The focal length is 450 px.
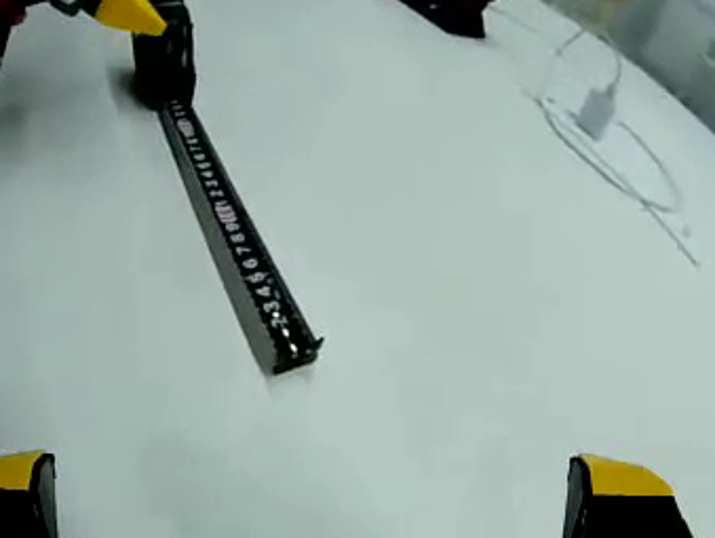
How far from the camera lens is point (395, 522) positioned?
0.613 feet

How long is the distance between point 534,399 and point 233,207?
0.217 m

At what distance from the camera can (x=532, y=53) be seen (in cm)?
60.3

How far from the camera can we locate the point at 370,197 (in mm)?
312

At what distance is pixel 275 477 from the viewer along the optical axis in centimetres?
18.7

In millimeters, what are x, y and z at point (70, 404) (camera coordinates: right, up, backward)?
(-137, -69, -178)

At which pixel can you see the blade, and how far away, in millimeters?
(233, 233), 252 millimeters

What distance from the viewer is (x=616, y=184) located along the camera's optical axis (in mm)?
421

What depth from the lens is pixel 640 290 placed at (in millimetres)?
329

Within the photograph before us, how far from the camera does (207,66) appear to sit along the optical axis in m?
0.377

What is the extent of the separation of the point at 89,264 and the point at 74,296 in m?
0.023

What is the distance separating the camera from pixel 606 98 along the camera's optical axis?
437 mm

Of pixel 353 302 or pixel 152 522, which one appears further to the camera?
pixel 353 302

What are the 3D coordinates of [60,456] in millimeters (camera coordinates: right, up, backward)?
(-135, -91, -161)

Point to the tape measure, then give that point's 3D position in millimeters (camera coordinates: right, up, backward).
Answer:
[163,51], at (-148, 168, -292)

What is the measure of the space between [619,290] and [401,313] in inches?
7.84

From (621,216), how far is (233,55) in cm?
41.9

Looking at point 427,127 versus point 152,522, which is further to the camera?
point 427,127

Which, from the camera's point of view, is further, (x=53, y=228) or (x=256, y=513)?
(x=53, y=228)
